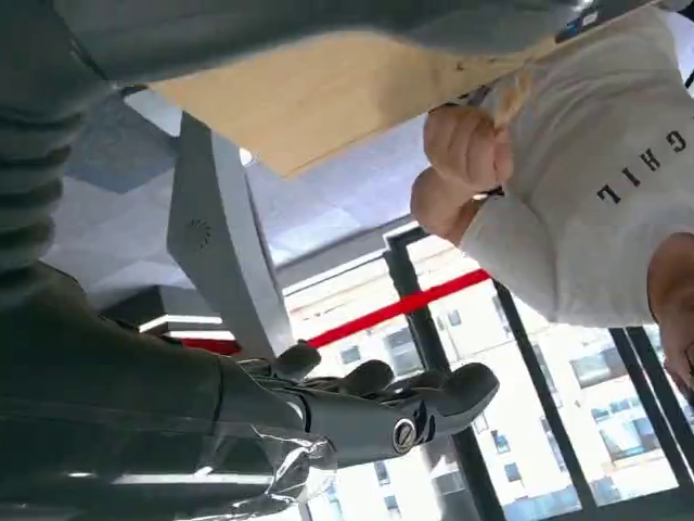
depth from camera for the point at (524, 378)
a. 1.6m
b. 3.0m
b. 3.0m

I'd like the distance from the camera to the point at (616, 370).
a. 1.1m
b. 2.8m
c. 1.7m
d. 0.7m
b. 2.8m

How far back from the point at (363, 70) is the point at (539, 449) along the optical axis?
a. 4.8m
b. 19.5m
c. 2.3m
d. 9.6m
c. 2.3m

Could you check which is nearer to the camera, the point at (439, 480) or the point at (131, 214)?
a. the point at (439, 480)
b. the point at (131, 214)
b. the point at (131, 214)

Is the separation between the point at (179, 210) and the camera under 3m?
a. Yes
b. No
a. Yes

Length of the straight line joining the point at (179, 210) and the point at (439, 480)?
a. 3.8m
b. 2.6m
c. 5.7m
b. 2.6m

